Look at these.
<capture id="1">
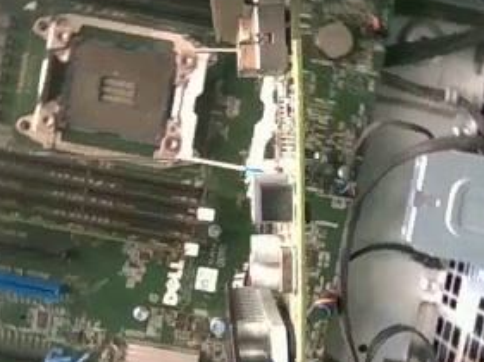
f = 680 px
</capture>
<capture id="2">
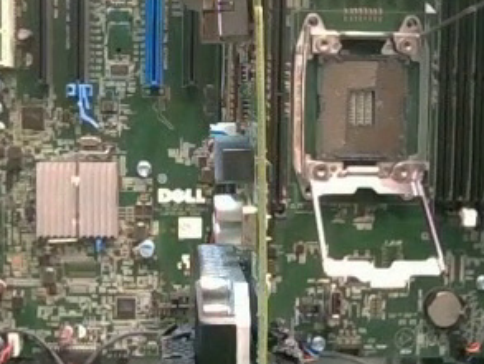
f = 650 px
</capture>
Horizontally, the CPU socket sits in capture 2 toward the right.
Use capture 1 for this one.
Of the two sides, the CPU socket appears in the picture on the left.
